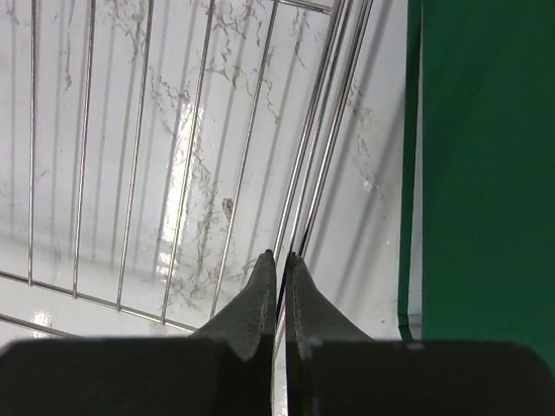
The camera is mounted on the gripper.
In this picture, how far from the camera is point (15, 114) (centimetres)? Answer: approx. 24.8 centimetres
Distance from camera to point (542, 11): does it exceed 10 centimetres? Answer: yes
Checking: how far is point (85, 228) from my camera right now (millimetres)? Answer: approx. 265 millimetres
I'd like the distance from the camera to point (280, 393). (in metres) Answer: approx. 0.083 metres
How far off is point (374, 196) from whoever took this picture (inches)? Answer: approx. 9.1 inches
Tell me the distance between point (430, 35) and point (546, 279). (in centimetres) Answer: approx. 11.7 centimetres
